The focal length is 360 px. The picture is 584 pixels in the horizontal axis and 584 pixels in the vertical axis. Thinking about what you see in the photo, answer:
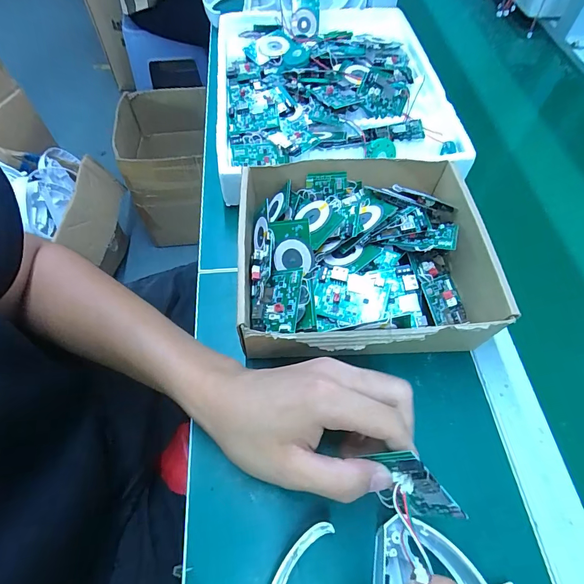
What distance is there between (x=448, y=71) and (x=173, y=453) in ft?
3.479

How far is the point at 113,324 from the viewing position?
0.297 m

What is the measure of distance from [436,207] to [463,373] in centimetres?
15.9

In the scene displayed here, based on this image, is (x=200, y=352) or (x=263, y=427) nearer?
(x=263, y=427)

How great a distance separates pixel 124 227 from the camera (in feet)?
3.885

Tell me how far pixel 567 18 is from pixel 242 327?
825mm

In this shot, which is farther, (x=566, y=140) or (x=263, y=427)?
(x=566, y=140)

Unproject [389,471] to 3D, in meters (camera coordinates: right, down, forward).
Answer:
(0.059, 0.109, 0.220)

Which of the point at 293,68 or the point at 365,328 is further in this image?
the point at 293,68

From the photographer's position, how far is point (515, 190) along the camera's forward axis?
0.927 m

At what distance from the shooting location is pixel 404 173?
37.5cm

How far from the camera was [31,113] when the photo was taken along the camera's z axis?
121.7 cm

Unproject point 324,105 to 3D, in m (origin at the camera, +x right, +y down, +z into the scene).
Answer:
(0.038, -0.218, 0.424)

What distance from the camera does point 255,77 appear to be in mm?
452

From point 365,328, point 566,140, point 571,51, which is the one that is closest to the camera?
point 365,328

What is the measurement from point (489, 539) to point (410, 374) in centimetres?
12.6

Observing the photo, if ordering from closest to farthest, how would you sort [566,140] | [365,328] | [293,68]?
1. [365,328]
2. [293,68]
3. [566,140]

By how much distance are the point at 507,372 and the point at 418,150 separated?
0.261m

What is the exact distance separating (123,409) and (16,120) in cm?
125.6

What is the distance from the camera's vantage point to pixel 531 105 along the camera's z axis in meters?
0.752

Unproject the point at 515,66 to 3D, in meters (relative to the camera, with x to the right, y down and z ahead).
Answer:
(0.448, -0.454, 0.729)

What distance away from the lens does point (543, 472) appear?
28.2 cm

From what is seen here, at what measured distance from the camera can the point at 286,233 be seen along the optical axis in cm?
33.0
